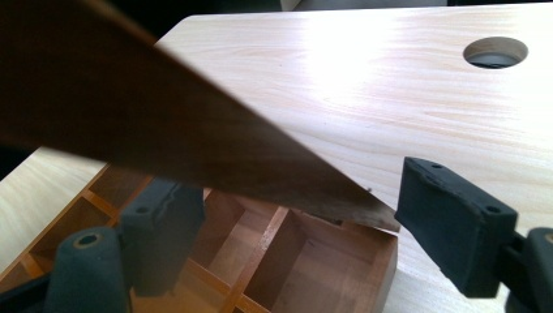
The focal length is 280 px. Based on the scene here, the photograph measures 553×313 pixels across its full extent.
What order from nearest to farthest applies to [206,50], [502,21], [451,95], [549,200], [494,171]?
[549,200], [494,171], [451,95], [502,21], [206,50]

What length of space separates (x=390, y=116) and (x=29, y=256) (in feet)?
1.043

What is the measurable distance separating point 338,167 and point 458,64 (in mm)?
162

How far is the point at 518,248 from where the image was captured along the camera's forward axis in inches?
2.51

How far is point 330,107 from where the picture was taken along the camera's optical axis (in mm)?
294

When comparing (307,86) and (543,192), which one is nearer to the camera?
(543,192)

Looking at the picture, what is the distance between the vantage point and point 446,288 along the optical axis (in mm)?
171

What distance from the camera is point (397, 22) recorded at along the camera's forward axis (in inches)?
13.72

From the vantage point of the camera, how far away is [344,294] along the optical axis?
185 mm

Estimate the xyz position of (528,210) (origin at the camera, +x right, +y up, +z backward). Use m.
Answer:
(0.162, -0.035, -0.181)

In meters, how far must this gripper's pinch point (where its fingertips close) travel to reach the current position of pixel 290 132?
0.181

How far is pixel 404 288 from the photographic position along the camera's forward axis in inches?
6.99

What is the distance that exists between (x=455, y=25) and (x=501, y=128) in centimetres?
15.3

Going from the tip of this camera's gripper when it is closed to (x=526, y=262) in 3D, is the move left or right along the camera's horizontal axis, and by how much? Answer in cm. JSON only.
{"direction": "right", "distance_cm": 4.4}

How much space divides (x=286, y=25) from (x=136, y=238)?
0.433 metres

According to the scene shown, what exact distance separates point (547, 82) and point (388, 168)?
0.150 metres

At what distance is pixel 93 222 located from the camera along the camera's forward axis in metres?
0.249

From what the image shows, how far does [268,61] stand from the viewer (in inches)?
15.26

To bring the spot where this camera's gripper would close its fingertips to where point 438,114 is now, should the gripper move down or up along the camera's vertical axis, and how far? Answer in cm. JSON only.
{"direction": "up", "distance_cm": 4.3}

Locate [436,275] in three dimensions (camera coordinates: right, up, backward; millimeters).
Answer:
(100, -75, -176)

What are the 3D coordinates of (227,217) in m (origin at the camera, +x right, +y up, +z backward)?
(-0.040, -0.050, -0.232)

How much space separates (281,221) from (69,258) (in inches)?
5.12

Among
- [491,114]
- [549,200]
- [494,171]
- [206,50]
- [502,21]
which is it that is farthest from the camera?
[206,50]

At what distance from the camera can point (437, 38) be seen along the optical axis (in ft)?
1.007

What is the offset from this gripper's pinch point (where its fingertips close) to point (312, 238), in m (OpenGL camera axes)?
(0.018, -0.053, -0.095)

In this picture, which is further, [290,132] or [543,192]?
[290,132]
